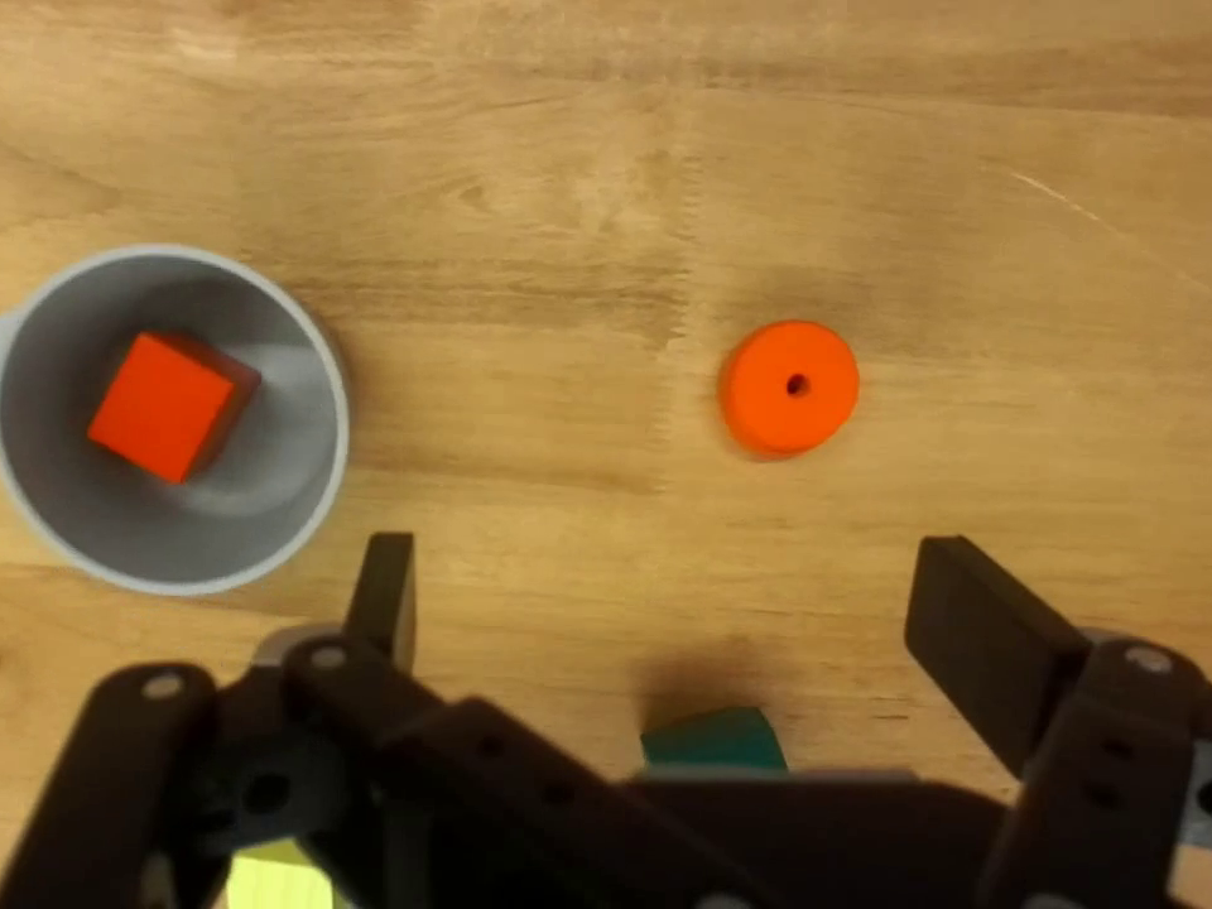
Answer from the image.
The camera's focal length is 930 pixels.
Quick check: width of the round orange block @ [793, 404]?
4.0 centimetres
Range to the red block @ [162, 404]?
24.4 centimetres
What depth does the camera see the round orange block @ [793, 404] at?
26.5 centimetres
